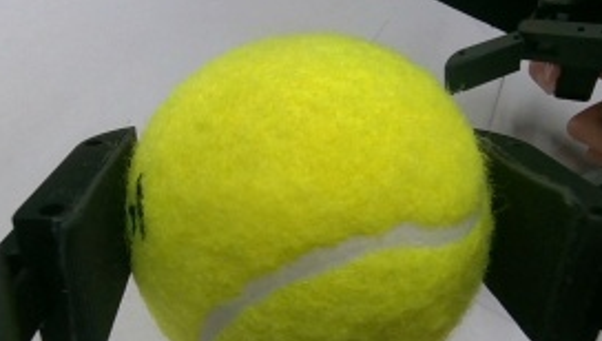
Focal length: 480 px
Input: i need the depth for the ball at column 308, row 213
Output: 5.7cm
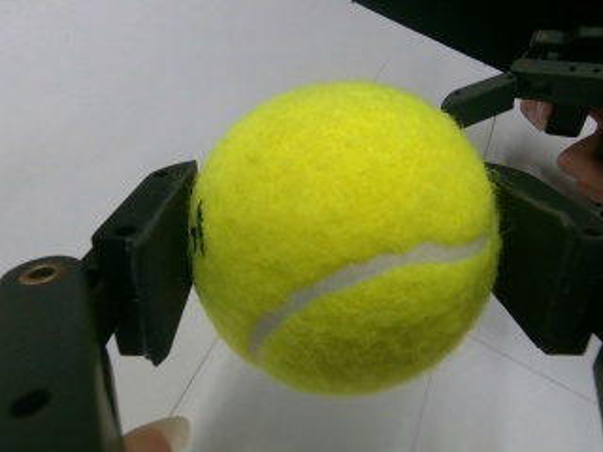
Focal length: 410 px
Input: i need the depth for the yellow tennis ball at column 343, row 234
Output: 5.7cm
